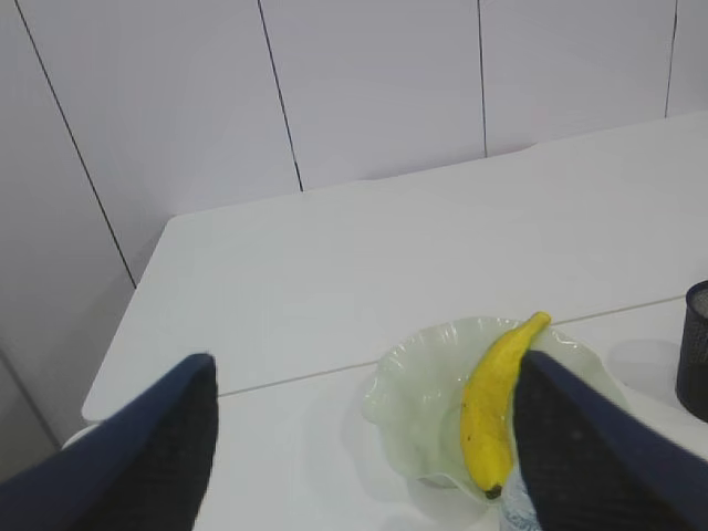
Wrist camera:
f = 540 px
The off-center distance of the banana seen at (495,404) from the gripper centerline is 12 centimetres to the right.
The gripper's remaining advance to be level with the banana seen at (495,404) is 29 centimetres.
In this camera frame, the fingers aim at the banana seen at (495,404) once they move down.
